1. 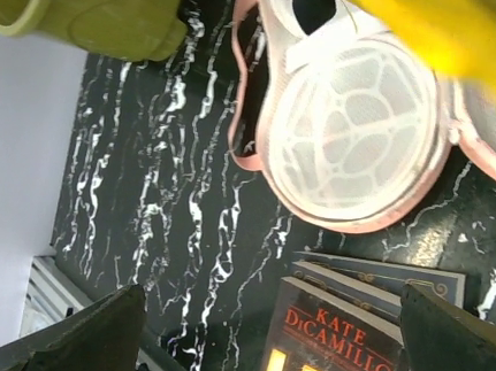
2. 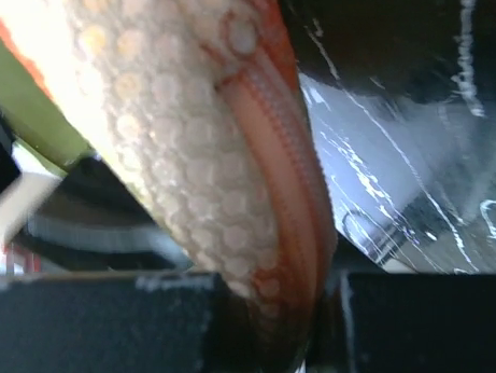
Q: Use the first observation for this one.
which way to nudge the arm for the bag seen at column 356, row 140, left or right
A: For the bag seen at column 356, row 140, it's right.
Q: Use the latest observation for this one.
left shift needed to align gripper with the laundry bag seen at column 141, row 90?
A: yes
